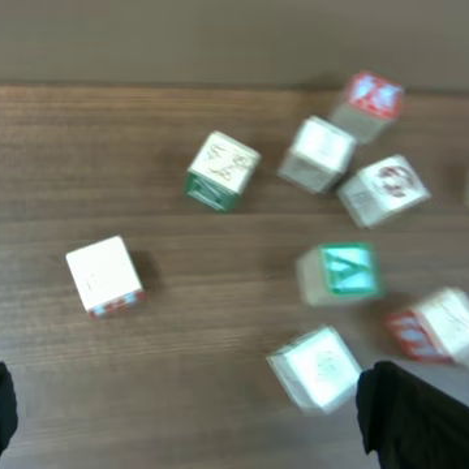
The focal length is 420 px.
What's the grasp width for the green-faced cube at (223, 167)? 3.2 centimeters
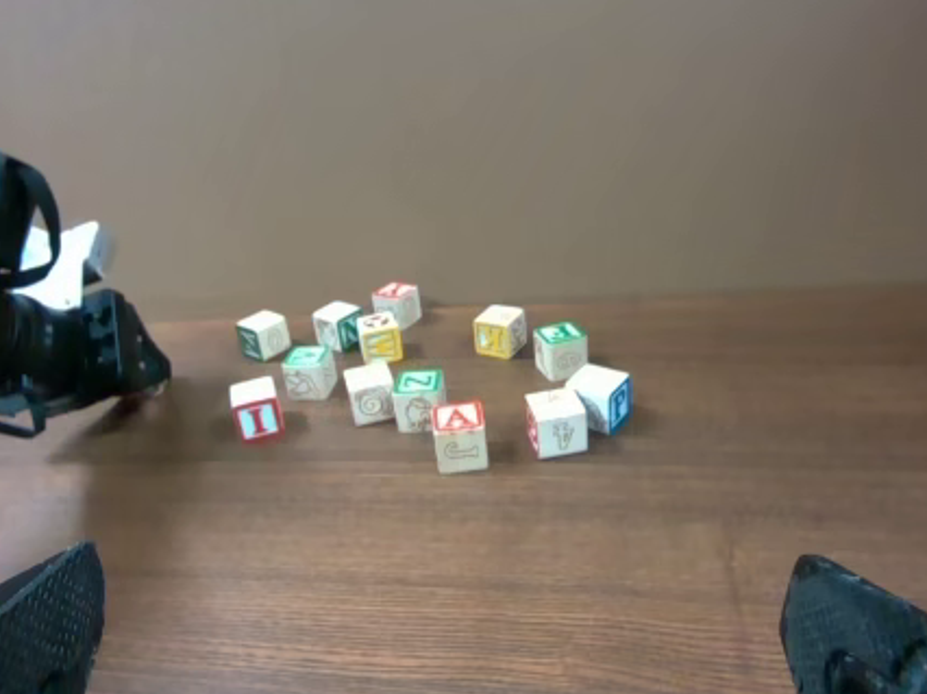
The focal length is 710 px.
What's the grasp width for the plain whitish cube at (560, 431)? 3.4 centimeters
